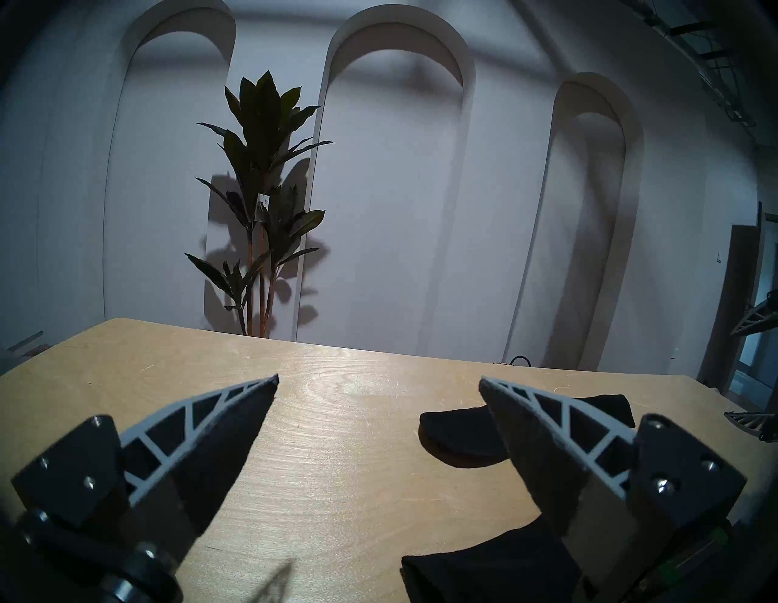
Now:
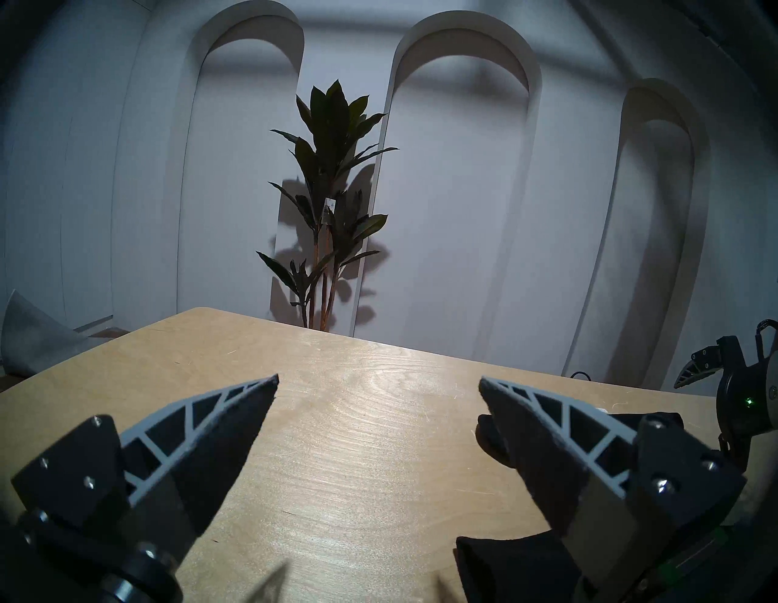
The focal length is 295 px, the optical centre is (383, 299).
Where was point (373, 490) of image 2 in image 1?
[308, 513]
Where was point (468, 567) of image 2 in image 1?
[419, 588]
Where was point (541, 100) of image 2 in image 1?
[475, 95]
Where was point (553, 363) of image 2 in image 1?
[493, 351]
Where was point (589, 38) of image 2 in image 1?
[524, 32]
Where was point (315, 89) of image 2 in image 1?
[245, 80]
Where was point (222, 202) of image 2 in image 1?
[147, 202]
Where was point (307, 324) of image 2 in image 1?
[244, 328]
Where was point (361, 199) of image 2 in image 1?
[296, 194]
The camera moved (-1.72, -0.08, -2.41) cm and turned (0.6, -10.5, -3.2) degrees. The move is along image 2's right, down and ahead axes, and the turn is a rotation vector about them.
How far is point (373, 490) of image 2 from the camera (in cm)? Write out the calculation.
Same point in image 1: (308, 513)
Lens distortion: too large to triangulate
Depth by eye ≈ 21.6 cm
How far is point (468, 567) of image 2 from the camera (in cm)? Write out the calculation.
Same point in image 1: (419, 588)
Lens distortion: too large to triangulate
Depth by eye ≈ 15.7 cm
